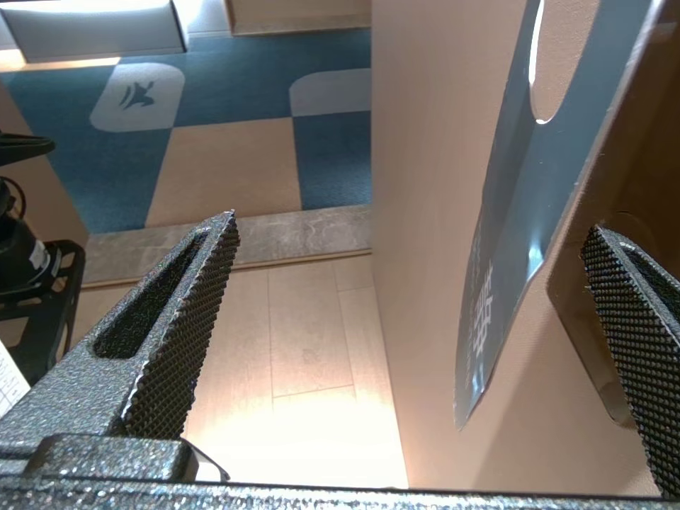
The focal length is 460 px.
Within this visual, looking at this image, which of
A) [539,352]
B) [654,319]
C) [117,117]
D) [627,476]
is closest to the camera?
[654,319]

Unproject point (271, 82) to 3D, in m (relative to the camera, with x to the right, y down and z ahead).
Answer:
(-0.357, -0.896, 2.392)

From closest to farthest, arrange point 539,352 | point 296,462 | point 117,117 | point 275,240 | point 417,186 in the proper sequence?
point 539,352
point 417,186
point 296,462
point 275,240
point 117,117

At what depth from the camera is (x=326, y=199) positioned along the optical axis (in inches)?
65.70

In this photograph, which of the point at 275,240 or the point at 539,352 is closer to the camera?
the point at 539,352

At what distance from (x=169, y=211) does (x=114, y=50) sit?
1.593 meters

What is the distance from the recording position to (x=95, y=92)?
2.410 metres

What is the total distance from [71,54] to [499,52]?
3.096m

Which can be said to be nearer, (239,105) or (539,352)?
(539,352)

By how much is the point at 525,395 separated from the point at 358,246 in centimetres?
121.4

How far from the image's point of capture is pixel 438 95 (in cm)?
39.9

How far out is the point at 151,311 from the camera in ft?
0.298

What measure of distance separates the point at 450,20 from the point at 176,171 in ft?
5.514

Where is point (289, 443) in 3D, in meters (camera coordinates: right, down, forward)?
(-0.116, 0.428, 1.043)

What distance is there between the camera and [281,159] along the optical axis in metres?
1.870

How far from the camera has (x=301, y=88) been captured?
2320 millimetres

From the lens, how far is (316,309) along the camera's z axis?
1310 millimetres

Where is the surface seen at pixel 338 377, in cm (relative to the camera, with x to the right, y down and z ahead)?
(-0.6, 30.8, 115.3)

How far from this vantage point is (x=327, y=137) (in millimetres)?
1971

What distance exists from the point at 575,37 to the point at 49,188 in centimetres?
154.9

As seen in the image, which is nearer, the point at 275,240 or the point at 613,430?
the point at 613,430

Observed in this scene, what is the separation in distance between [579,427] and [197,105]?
2.341 m

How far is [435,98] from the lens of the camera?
413mm
